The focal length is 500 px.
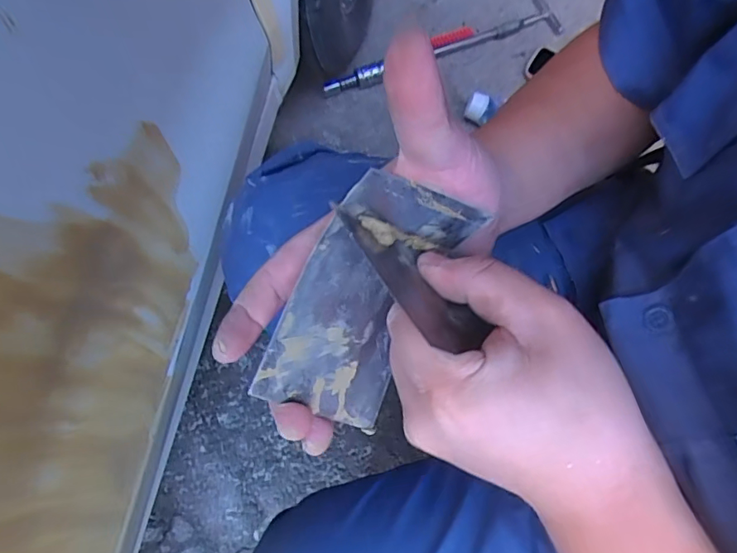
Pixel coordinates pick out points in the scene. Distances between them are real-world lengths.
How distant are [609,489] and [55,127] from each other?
66.6cm

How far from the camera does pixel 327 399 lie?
0.781ft

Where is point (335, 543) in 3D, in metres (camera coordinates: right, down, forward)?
(-0.023, 0.191, 0.360)

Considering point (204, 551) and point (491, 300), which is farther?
point (204, 551)

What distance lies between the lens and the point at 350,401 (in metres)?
0.247

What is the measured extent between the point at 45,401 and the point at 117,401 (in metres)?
0.071

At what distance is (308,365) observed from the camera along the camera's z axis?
0.751 feet

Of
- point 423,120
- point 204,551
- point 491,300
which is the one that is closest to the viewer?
point 423,120

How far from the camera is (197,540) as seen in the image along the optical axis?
71.8cm

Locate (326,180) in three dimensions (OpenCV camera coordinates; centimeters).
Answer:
(-3.2, -7.2, 38.0)

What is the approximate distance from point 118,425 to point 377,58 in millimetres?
744

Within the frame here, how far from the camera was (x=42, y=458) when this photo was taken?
328 millimetres

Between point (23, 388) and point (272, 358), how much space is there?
0.628ft

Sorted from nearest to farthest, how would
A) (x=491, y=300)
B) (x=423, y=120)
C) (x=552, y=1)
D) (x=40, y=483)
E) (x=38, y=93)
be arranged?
(x=423, y=120)
(x=491, y=300)
(x=40, y=483)
(x=38, y=93)
(x=552, y=1)

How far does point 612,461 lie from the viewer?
0.194 metres

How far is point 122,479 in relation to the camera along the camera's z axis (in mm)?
403

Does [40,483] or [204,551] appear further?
[204,551]

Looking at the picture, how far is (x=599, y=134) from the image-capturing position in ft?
1.080

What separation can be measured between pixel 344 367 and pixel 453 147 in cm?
11.3

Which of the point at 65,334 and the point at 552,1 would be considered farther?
the point at 552,1

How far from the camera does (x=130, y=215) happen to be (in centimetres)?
37.9

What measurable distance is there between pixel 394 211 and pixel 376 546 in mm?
250

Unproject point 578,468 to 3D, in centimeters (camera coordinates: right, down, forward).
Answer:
(8.1, 7.5, 19.5)
